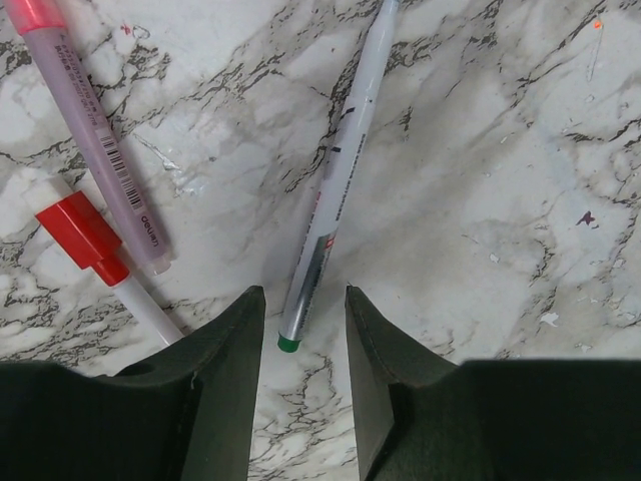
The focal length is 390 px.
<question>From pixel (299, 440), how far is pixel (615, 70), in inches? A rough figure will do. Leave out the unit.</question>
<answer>8</answer>
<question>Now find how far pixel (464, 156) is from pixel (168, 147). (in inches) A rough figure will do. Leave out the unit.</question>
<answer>4</answer>
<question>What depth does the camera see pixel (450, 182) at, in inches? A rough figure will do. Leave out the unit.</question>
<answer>6</answer>
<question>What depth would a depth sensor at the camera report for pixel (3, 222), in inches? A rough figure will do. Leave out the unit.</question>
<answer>6</answer>
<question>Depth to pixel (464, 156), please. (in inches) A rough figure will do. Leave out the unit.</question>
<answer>6</answer>
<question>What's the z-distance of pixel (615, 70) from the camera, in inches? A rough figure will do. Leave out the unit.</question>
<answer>5</answer>
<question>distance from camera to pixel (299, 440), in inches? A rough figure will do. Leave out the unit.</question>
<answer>8</answer>
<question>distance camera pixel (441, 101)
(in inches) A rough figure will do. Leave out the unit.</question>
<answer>5</answer>
